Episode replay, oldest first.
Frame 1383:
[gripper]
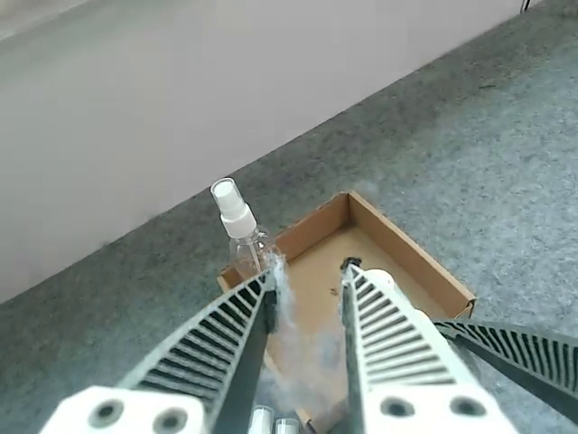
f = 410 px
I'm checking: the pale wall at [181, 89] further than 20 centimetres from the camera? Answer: Yes
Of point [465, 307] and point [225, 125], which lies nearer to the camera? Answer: I'd say point [465, 307].
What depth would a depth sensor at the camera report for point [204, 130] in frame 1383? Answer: The camera is 46.5 centimetres from point [204, 130] in frame 1383.
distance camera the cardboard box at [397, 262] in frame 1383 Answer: I'd say 37.7 centimetres.
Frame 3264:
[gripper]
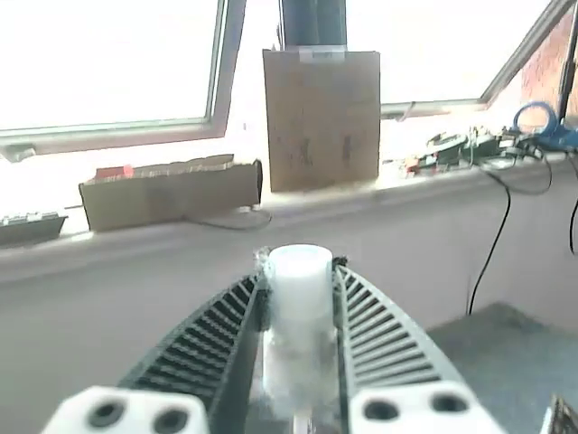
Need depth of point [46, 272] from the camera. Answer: 41.1 centimetres.
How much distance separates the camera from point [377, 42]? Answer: Close to 115.7 centimetres.
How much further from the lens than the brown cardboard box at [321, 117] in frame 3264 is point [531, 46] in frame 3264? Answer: Depth difference is 89.8 centimetres.
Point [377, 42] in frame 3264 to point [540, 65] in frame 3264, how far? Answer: Around 91.7 centimetres.
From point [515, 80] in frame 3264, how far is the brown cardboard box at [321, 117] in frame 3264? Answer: Looks like 133.4 centimetres.
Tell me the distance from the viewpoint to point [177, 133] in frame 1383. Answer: 45.1 centimetres from the camera.
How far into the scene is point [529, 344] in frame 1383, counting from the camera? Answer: 15.5 centimetres, roughly.
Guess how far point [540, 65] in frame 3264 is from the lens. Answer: Maybe 164.8 centimetres.
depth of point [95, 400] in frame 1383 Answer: Approximately 7.5 centimetres.
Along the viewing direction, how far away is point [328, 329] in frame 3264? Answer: I'd say 13.0 centimetres.
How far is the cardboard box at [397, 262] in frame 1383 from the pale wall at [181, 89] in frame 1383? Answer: 27.9 centimetres
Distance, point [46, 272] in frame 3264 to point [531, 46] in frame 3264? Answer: roughly 170.6 centimetres
